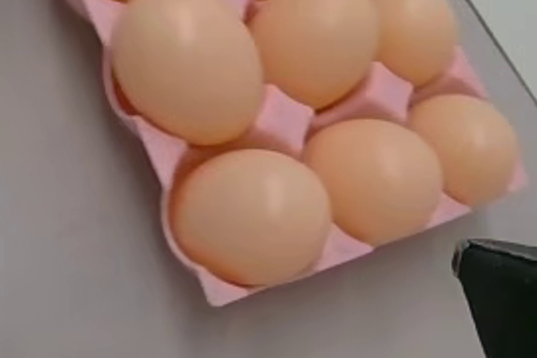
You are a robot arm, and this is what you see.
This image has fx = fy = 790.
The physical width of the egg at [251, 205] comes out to 4.4 cm.
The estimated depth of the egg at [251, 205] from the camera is 21.3 cm.
